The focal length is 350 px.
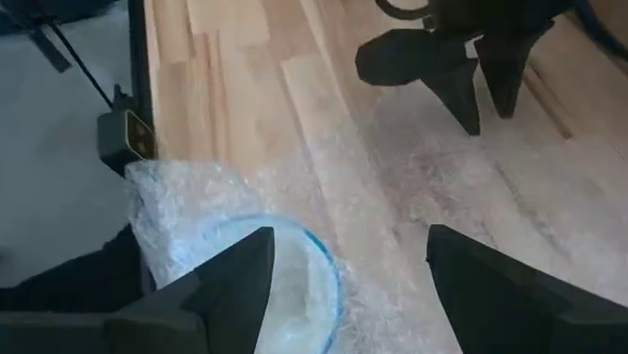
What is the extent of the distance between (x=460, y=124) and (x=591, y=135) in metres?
0.116

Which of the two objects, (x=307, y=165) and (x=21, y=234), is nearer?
(x=307, y=165)

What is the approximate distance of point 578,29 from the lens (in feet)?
1.214

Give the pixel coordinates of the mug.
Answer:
(290, 288)

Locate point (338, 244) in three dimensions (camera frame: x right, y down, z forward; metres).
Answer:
(0.020, 0.056, 0.289)

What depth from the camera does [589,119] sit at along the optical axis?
1.054 feet

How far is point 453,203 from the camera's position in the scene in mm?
297

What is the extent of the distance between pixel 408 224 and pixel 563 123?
181 mm

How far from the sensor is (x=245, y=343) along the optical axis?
7.8 centimetres

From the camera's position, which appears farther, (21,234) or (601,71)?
(21,234)

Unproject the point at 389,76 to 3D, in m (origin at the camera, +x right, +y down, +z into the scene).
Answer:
(0.058, -0.077, 0.268)

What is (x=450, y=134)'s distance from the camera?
1.071 feet

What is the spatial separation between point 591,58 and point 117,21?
190.1 cm

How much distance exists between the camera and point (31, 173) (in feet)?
4.435

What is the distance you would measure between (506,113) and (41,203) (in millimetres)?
1545

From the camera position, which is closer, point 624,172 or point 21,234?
point 624,172

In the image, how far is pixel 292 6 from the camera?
42.2cm

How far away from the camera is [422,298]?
265mm
